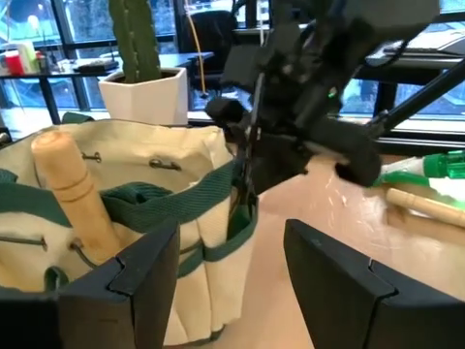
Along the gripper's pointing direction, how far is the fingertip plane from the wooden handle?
~30 mm

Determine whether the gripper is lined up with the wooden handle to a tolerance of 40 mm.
no

